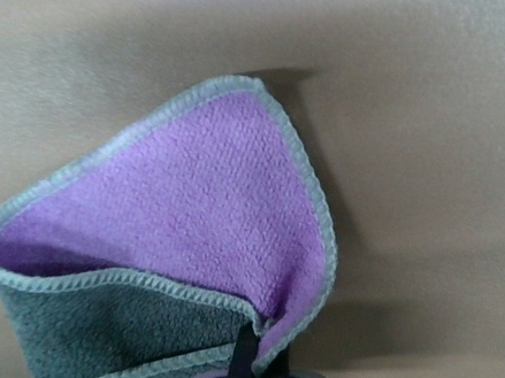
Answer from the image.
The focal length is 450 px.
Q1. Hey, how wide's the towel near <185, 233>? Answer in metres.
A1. 0.114 m.

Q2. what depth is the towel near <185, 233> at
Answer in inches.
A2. 5.8 in.

